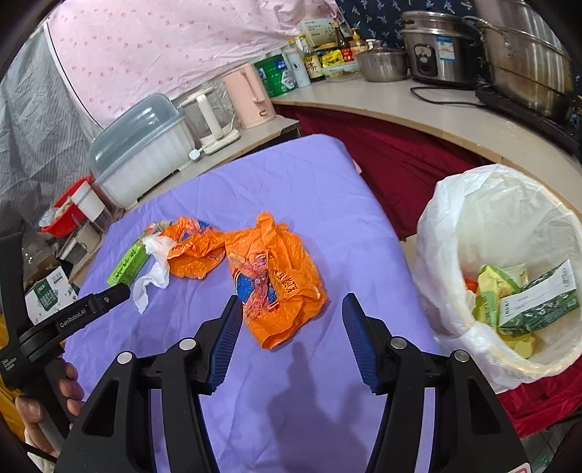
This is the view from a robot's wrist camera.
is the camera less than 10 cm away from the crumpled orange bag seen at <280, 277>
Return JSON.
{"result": false}
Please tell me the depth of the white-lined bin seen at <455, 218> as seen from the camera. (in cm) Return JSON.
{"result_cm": 17.5}
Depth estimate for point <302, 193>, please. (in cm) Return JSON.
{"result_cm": 32.5}
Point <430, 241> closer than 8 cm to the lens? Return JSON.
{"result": false}
